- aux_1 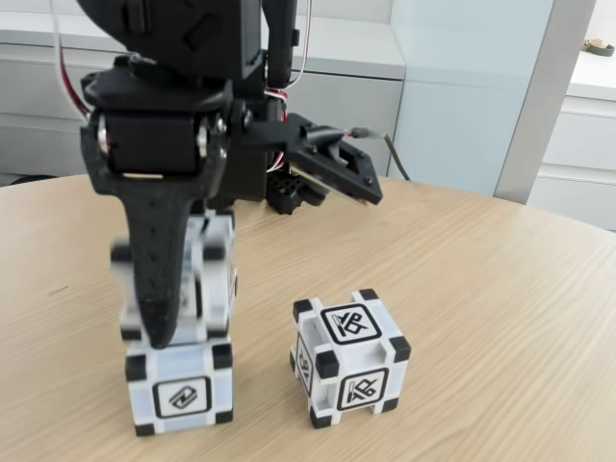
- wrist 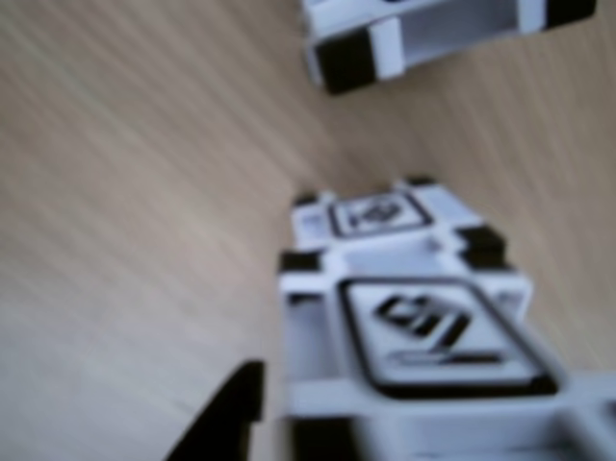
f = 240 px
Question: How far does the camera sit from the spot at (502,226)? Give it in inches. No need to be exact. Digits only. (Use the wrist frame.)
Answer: 5

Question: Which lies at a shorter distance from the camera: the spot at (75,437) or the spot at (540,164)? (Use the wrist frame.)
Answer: spot at (540,164)

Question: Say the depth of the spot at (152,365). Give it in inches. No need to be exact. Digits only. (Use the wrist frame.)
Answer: 5

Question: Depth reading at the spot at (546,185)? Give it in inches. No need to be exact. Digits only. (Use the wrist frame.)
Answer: 5

